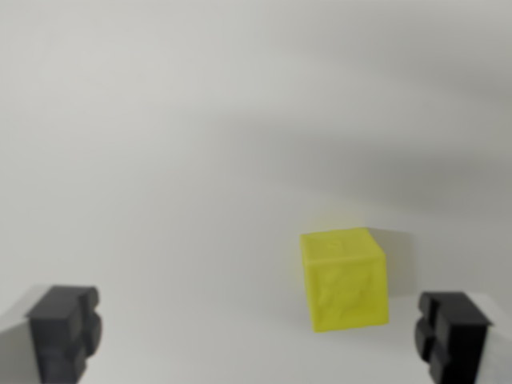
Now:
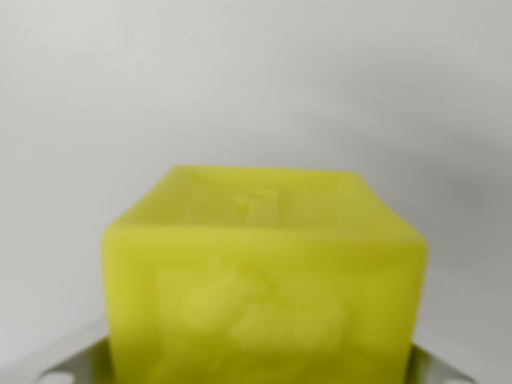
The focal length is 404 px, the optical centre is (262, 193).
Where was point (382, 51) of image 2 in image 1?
[459, 154]
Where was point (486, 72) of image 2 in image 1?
out of view
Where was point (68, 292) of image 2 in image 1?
out of view
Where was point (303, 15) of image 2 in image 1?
[366, 133]
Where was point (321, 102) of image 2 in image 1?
[397, 216]
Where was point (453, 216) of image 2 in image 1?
out of view
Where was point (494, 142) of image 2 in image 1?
out of view
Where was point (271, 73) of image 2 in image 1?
[338, 196]
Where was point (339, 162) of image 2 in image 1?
[426, 274]
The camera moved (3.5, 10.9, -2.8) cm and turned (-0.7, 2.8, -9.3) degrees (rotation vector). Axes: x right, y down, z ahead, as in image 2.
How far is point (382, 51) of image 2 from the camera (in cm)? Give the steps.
Match in image 1: (459, 154)
Lens distortion: small
Without the rotation = (459, 154) rotated by (0.7, -2.8, 9.3) degrees = (439, 180)
Shift in y = 180 - 51 = 129 px
Pixels from centre = 180 - 193 = -13 px
Depth = (focal length * move down - pixels from centre * move ahead) / shift = (404 * 10.9 - (-13) * (-2.8)) / 129 = (4403.6 - 36.4) / 129 = 4367.2 / 129 = 33.9 cm
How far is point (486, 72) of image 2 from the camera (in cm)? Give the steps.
Match in image 1: out of view, so can't triangulate
Depth: about 34.5 cm
